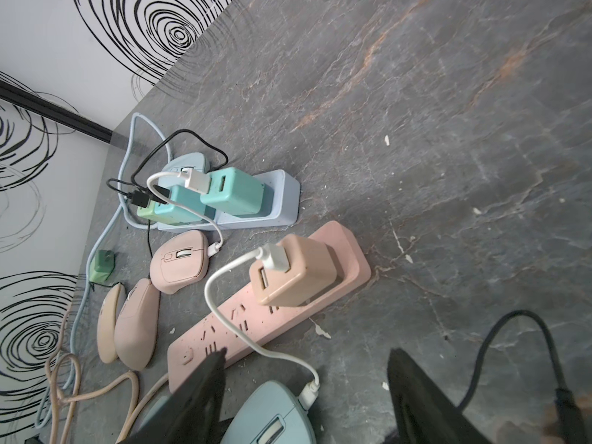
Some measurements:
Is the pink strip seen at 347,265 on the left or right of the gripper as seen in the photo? right
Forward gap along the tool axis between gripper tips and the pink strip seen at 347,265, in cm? roughly 7.2cm
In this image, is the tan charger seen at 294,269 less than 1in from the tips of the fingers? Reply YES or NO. NO
